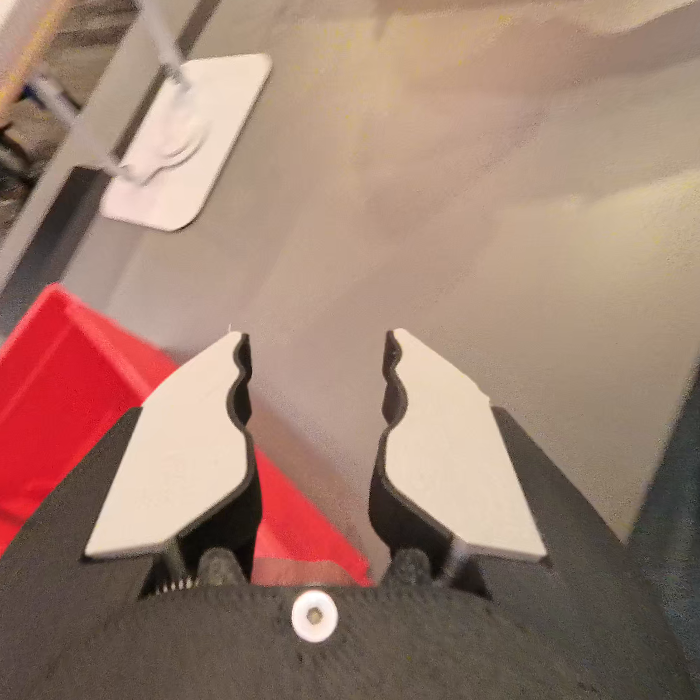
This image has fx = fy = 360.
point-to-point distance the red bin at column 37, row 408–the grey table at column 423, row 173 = 36.7 centimeters.
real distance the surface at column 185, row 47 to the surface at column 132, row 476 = 62.0 centimeters.
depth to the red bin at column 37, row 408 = 27.4 centimeters.
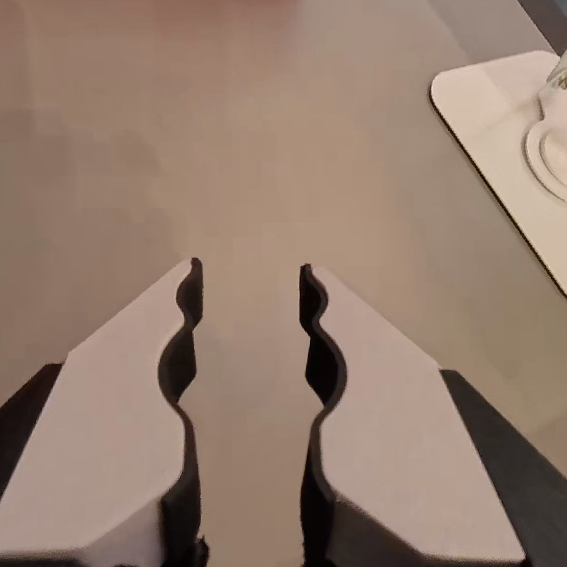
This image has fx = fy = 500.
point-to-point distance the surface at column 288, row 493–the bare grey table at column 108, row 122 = 25.4 centimeters.
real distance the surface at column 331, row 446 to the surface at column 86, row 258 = 23.8 centimeters.
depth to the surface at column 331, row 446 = 7.7 centimeters.
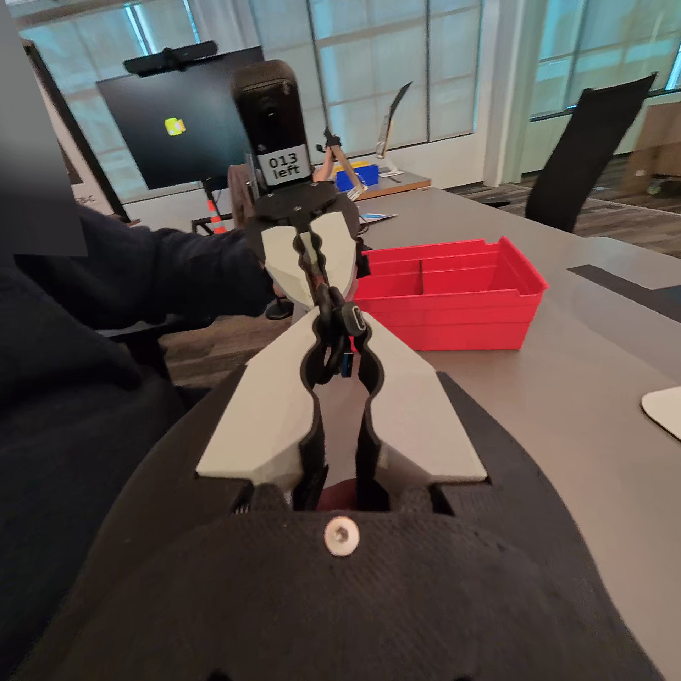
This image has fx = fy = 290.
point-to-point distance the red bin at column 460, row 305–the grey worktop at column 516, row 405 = 13.7 centimeters.
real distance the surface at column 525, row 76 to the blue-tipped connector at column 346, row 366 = 571.0 centimeters.
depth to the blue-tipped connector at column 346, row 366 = 13.4 centimeters.
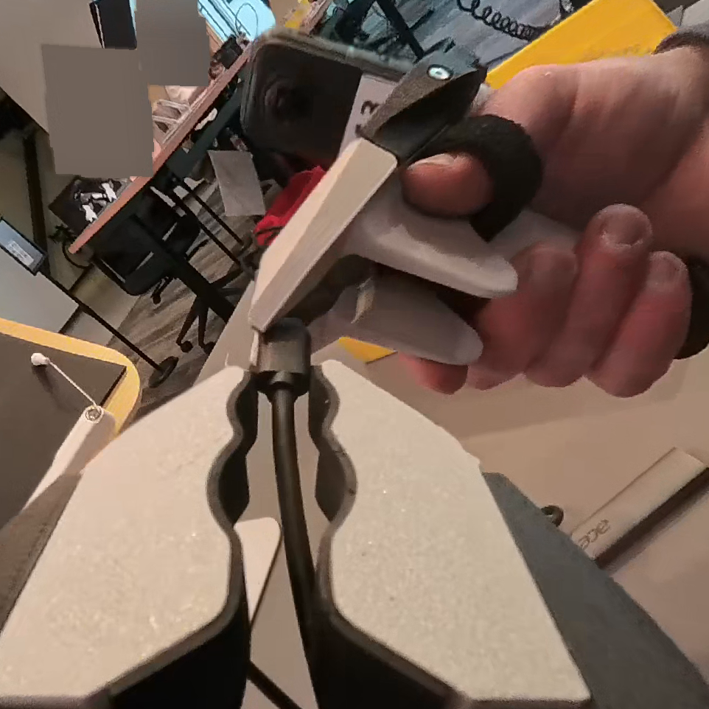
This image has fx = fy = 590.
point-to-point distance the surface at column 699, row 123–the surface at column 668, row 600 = 19.0 centimeters.
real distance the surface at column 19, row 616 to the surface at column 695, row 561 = 28.9 centimeters.
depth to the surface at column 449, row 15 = 451.8 centimeters.
